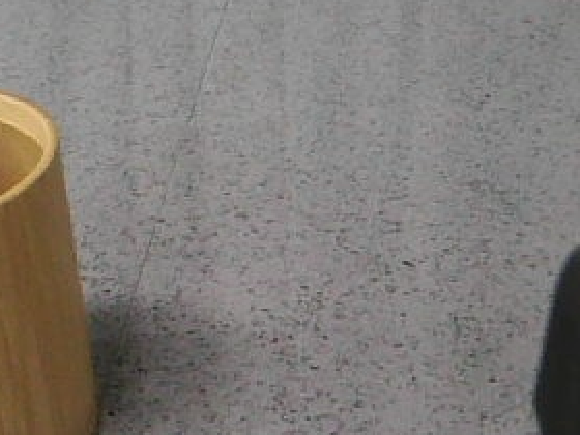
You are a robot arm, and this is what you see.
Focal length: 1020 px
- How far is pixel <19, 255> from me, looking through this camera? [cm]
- Pixel <19, 255> appears at a camera distance of 32.1 centimetres.
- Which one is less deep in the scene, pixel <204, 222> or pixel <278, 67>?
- Of pixel <204, 222> and pixel <278, 67>, the shallower in depth is pixel <204, 222>.
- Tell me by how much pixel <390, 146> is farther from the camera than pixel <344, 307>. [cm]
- How much farther pixel <390, 146> is than pixel <344, 307> from the camera: 10.1 centimetres.
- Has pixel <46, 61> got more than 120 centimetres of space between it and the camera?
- nope
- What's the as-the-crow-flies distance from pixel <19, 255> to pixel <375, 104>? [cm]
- The real-world distance between pixel <19, 255> and pixel <375, 104> is approximately 31.7 centimetres.
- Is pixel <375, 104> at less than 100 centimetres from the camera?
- yep
